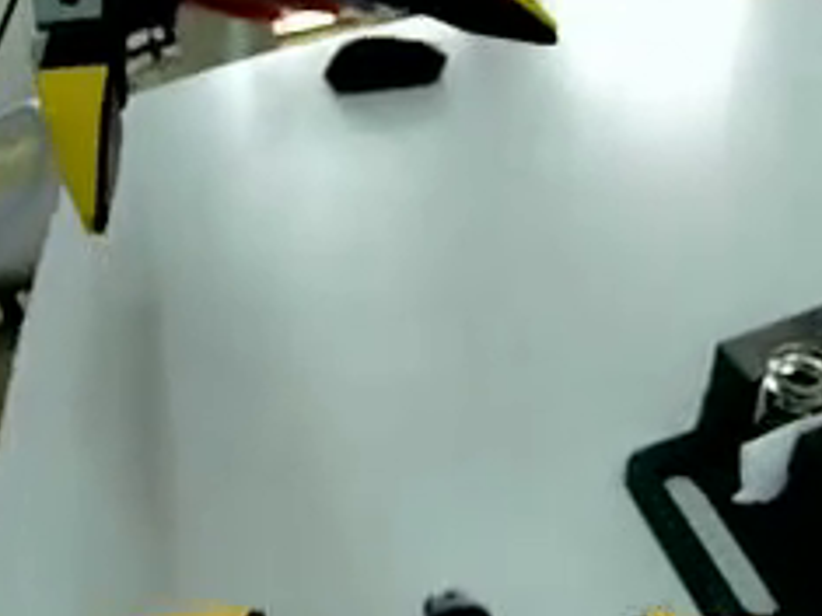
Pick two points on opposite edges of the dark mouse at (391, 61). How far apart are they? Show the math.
Real span ≈ 9.2 cm
Edge pixels: (325, 70), (443, 54)
Apparent span = √((443 − 325)² + (70 − 54)²) = 119 px
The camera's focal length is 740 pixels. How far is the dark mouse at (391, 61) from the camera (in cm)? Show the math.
Depth = focal length × real span / apparent span = 740 × 9.2 / 119 = 57.2 cm
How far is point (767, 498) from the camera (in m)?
0.173
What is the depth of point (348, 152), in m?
0.464
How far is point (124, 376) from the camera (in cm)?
29.8
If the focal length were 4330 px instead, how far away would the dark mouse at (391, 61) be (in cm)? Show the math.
Depth = focal length × real span / apparent span = 4330 × 9.2 / 119 = 334.8 cm
